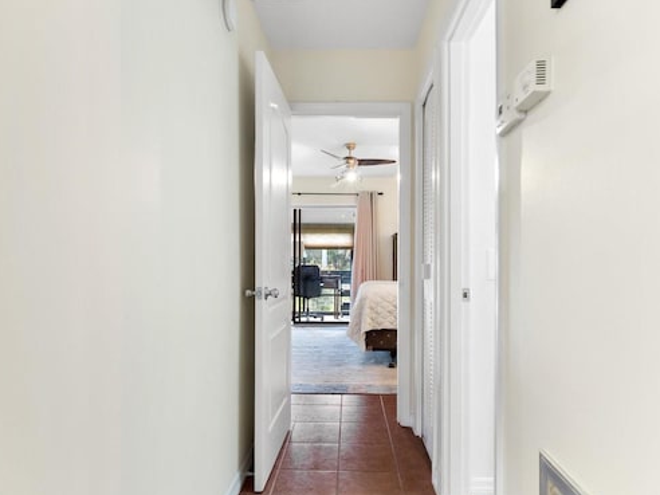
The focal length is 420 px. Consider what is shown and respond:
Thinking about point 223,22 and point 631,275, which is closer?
point 631,275

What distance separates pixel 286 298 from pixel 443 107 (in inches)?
52.9

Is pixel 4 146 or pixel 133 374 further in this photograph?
pixel 133 374

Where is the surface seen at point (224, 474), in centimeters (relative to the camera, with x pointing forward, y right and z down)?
(178, -44, 96)

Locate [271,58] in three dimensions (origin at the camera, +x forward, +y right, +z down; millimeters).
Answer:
(2853, -380, -1245)

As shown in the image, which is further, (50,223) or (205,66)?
(205,66)

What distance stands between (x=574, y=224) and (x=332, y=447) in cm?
204

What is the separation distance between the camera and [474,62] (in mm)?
1933

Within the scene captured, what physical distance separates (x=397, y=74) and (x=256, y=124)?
1.32m

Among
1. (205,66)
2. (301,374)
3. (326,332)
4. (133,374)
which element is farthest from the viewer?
(326,332)

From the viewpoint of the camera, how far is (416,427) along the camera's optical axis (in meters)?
2.58

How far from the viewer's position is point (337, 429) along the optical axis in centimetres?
265

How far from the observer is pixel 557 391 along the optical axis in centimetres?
87

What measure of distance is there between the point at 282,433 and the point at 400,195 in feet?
5.44

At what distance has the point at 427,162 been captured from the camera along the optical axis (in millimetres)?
2493

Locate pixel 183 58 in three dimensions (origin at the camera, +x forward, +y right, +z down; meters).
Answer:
(1.40, -0.47, -0.60)

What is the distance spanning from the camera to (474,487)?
188 cm

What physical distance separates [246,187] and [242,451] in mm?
1312

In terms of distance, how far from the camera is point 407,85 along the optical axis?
9.33ft

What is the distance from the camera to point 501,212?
1.20 meters

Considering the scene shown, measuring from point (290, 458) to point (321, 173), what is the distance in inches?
203

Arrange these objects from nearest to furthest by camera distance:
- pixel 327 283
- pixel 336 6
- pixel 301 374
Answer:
pixel 336 6 → pixel 301 374 → pixel 327 283

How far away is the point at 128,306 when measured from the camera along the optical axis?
1038 millimetres
